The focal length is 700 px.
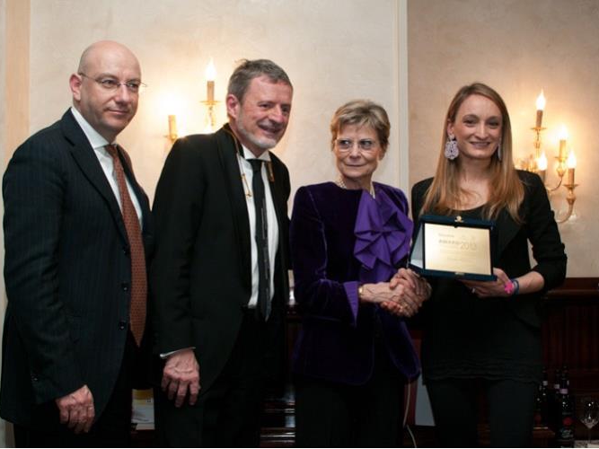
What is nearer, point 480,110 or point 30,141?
point 30,141

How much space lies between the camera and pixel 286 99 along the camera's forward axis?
8.02ft

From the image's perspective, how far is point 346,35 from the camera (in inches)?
147

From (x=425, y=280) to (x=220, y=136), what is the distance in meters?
0.88

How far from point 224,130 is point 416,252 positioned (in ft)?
2.61

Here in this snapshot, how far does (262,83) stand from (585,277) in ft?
12.8

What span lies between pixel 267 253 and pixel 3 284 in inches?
61.5

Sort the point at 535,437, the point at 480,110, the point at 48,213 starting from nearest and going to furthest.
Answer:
the point at 48,213, the point at 480,110, the point at 535,437

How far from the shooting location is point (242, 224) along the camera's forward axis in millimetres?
2327

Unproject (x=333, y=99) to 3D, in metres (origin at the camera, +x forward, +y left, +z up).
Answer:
(3.76, -0.18, 0.67)

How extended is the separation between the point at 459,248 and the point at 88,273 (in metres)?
1.17

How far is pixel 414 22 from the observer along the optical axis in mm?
5435

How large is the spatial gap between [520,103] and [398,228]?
130 inches

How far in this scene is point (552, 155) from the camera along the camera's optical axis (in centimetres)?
542

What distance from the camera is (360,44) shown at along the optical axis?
373 centimetres

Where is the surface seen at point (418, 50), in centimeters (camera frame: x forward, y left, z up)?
(543, -92, 135)

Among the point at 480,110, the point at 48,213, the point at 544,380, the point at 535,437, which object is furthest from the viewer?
the point at 544,380

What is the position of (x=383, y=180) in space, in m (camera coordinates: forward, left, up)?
(3.71, -0.45, 0.23)

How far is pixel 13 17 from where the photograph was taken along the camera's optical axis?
11.1 feet

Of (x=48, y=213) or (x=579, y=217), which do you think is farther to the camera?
(x=579, y=217)

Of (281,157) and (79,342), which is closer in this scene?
(79,342)

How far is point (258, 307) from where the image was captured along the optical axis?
233 centimetres

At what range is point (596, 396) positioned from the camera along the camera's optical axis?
13.5 ft
